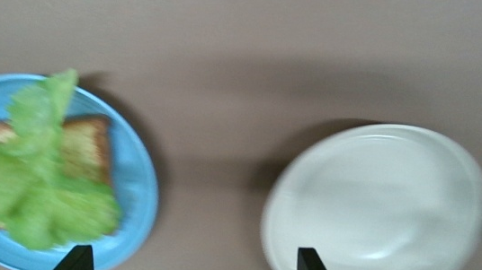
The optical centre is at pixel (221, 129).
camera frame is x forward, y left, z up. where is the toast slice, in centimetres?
28.8, 11.2, -2.2

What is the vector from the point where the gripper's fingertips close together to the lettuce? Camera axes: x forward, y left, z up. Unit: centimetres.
13.1, 13.7, -0.8

